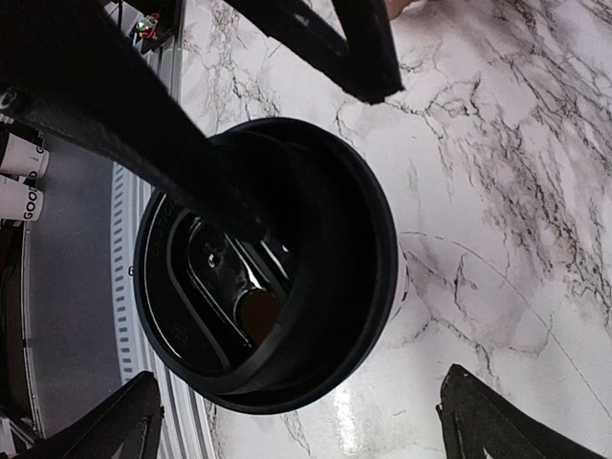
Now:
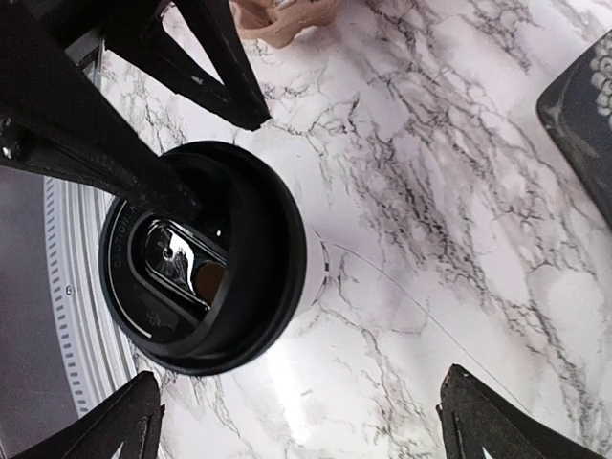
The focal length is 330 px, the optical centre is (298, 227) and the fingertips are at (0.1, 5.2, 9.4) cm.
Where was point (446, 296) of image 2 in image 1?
[570, 312]
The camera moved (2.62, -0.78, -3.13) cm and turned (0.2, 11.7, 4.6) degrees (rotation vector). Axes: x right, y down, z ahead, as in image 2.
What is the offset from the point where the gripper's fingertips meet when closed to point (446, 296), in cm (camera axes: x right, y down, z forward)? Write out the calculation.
In image 1: (570, 312)
Lens distortion: too large to triangulate
Depth by eye ≈ 18.5 cm
Right of the camera ≈ 9.0 cm
Down from the camera ≈ 4.2 cm
Offset = (right, down, depth) - fingertips = (9.0, 4.2, 18.5) - (0.1, 5.2, 9.4) = (8.9, -1.0, 9.1) cm
Would closing now pinch that exact spot? no
